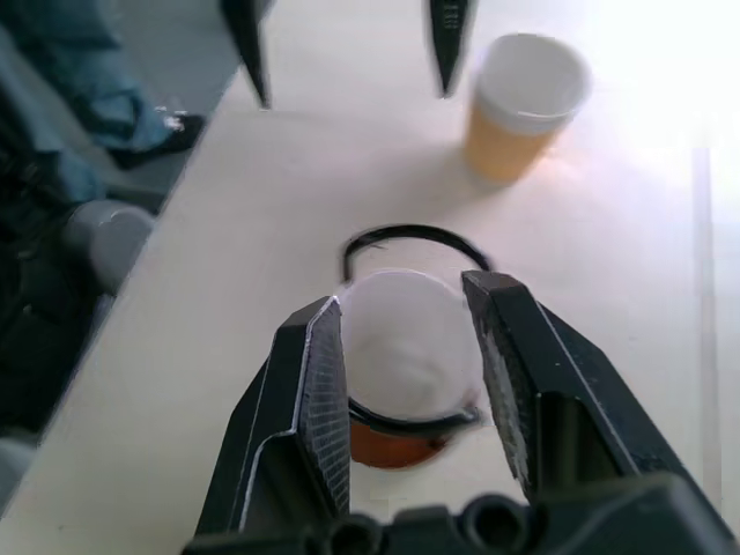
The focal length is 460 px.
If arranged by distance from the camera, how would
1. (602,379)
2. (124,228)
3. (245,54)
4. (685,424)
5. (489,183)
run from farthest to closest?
(124,228) > (489,183) > (685,424) > (245,54) > (602,379)

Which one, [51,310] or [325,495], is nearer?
[325,495]

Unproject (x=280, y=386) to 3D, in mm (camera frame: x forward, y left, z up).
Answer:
(69, 13, -17)

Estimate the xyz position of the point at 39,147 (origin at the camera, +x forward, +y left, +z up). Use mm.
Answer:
(830, 597, 238)

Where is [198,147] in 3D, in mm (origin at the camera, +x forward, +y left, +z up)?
(349, 127, 99)

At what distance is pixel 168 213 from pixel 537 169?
11.17 inches

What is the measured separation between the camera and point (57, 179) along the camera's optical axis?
86.7cm

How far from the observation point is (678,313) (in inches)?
12.69

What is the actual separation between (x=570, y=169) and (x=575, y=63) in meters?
0.095

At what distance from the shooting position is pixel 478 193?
13.77 inches

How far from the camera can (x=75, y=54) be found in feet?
3.053

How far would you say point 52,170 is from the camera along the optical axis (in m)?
0.856

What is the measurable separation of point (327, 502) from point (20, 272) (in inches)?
16.63

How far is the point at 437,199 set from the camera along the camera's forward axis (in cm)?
34.3

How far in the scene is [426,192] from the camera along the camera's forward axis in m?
0.345

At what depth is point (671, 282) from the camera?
0.334 metres

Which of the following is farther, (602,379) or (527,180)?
(527,180)

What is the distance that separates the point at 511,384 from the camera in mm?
70

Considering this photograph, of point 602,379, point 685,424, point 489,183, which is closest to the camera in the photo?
point 602,379

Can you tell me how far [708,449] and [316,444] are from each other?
317 mm

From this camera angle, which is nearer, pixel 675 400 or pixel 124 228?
pixel 675 400

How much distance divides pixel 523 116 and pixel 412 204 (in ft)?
0.315

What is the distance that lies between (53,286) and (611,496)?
47.6 cm
